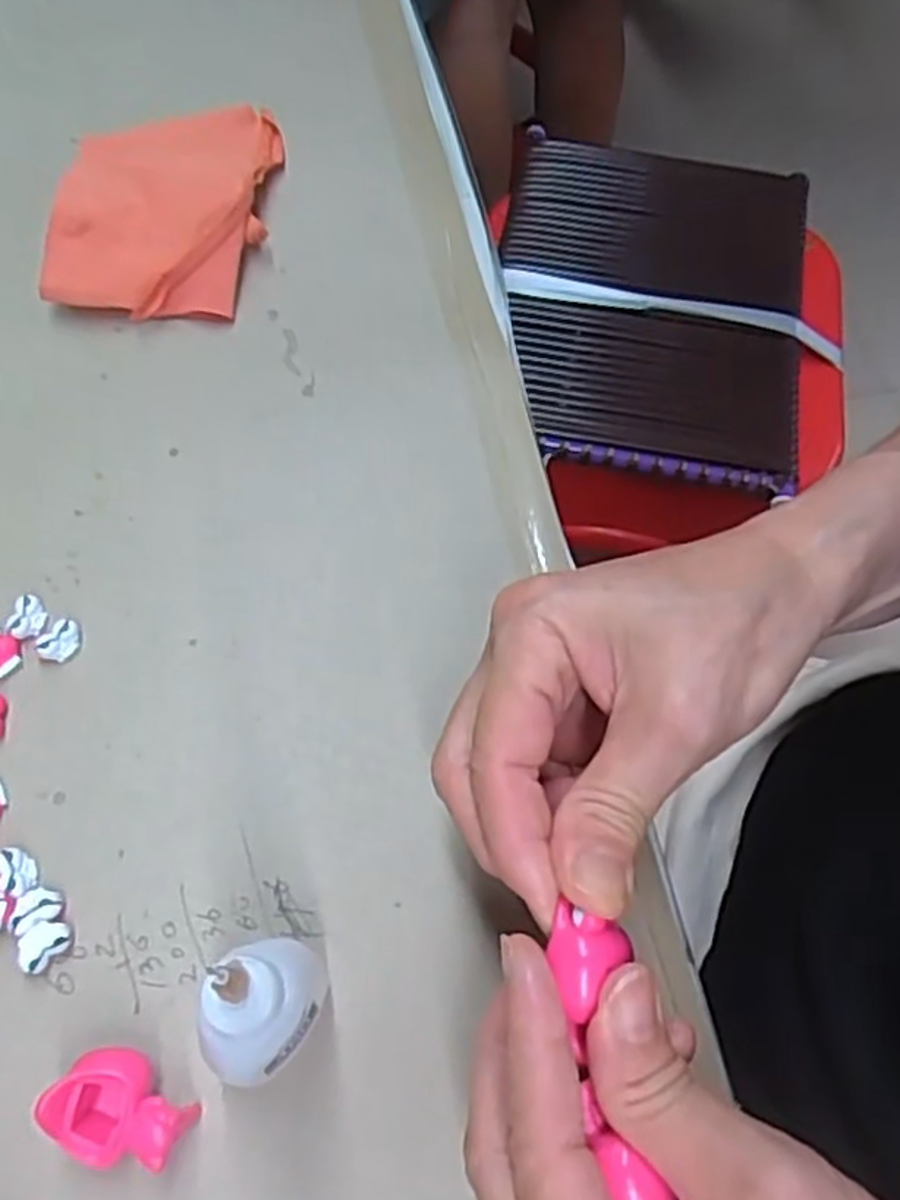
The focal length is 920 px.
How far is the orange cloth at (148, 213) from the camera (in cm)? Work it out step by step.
Endpoints: (46, 233), (266, 233)
Real size ≈ 9.2 cm
Apparent size = 266 - 46 = 220 px
Depth = focal length · real size / apparent size = 920 · 9.2 / 220 = 38.5 cm
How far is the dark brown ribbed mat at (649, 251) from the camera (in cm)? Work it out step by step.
Endpoints: (656, 155), (656, 461)
Real size ≈ 22.7 cm
Apparent size = 461 - 155 = 306 px
Depth = focal length · real size / apparent size = 920 · 22.7 / 306 = 68.2 cm
